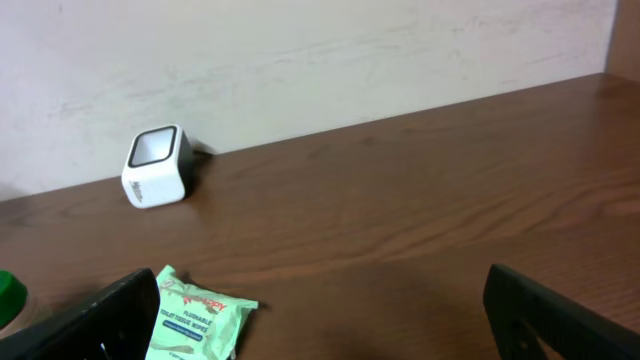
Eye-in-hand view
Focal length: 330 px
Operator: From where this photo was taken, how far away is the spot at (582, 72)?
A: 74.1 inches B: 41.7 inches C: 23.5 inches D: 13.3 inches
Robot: C: 23.5 inches
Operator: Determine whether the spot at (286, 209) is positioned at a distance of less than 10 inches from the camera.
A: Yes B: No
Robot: B: No
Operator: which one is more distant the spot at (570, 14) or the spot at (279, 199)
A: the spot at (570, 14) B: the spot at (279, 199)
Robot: A: the spot at (570, 14)
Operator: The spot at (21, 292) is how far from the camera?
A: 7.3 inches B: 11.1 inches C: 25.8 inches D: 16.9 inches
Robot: B: 11.1 inches
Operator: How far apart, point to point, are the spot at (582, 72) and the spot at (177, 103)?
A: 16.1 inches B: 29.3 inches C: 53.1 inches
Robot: B: 29.3 inches
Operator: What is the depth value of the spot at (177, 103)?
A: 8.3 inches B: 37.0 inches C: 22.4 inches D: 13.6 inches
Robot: C: 22.4 inches
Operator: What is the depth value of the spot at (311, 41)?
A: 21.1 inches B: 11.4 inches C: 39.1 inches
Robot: A: 21.1 inches
